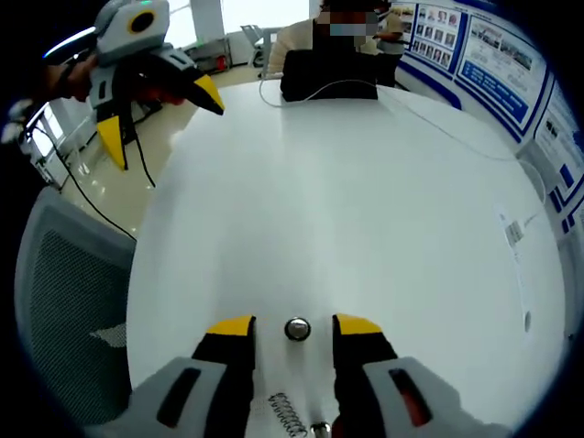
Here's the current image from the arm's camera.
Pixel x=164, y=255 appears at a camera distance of 17.9 cm.
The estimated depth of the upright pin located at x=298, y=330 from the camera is 9.5 cm.
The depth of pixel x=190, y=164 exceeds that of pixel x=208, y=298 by 9.8 cm.
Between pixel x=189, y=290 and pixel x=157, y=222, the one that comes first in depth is pixel x=189, y=290.
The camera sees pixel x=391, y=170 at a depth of 23.7 cm.
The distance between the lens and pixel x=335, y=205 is 20.8 cm.
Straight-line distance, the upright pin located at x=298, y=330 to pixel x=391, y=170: 23.6 cm.
